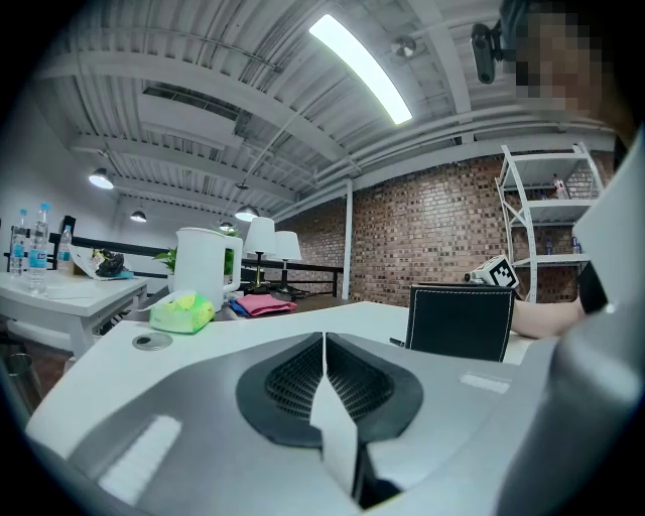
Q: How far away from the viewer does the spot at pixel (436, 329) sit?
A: 10.4 centimeters
